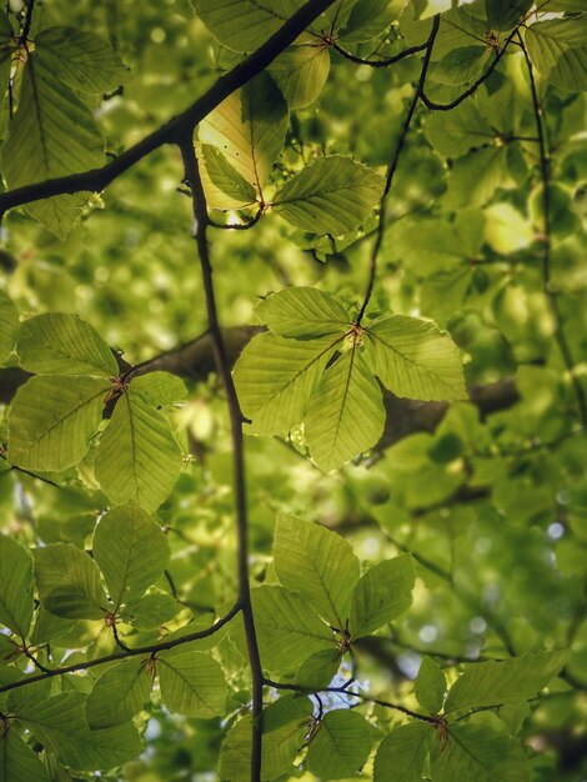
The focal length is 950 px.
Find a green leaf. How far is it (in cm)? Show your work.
Position in the image: (78, 735)
Edges: (20, 708), (134, 757)
Size in pixels = √((134 − 20)² + (757 − 708)²) = 124 px
True size ≈ 6.9 cm
Depth = focal length × true size ÷ size in pixels = 950 × 6.9 ÷ 124 = 52.9 cm
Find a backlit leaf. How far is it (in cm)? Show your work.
Position in the image: (344, 412)
Edges: (327, 471), (360, 349)
Size in pixels = √((360 − 327)² + (471 − 349)²) = 126 px
True size ≈ 7.1 cm
Depth = focal length × true size ÷ size in pixels = 950 × 7.1 ÷ 126 = 53.5 cm
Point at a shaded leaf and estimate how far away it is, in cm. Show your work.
Position in the image: (138, 454)
Edges: (131, 384), (145, 509)
Size in pixels = √((145 − 131)² + (509 − 384)²) = 126 px
True size ≈ 7.0 cm
Depth = focal length × true size ÷ size in pixels = 950 × 7.0 ÷ 126 = 52.8 cm
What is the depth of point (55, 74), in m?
0.478
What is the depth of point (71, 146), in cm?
47.0
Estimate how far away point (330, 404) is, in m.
0.532
